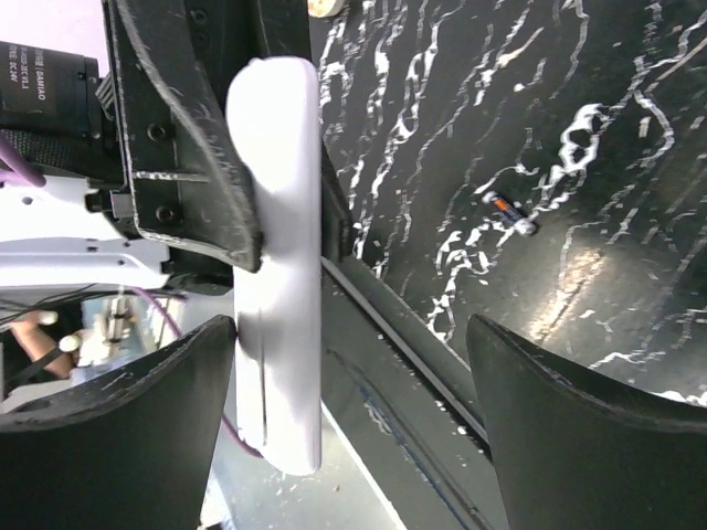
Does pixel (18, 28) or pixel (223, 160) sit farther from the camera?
Pixel (18, 28)
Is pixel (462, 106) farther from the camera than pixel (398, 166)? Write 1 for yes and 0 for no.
0
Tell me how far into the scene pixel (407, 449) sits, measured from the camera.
15.2 inches
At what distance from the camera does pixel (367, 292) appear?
17.1 inches
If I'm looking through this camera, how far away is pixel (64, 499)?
2.5 inches
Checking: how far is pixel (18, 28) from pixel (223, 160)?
24.0 inches
